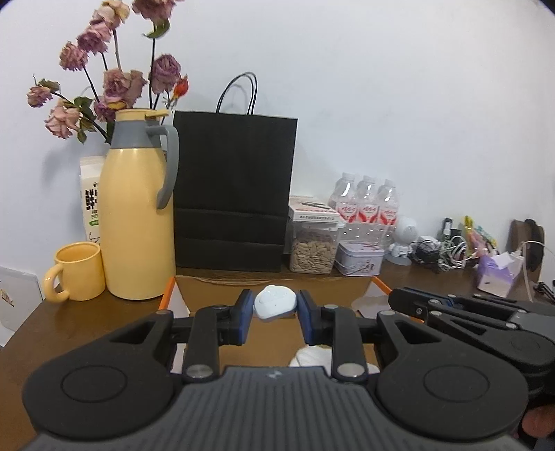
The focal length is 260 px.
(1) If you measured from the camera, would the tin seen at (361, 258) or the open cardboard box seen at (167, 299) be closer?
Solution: the open cardboard box
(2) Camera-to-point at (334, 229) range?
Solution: around 529mm
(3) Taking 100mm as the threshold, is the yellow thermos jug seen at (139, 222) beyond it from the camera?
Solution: yes
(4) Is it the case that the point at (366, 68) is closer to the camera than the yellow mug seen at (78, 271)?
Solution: no
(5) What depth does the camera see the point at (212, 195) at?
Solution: around 513mm
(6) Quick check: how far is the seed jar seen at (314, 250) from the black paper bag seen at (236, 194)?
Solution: around 203mm
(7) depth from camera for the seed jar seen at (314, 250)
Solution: around 556mm
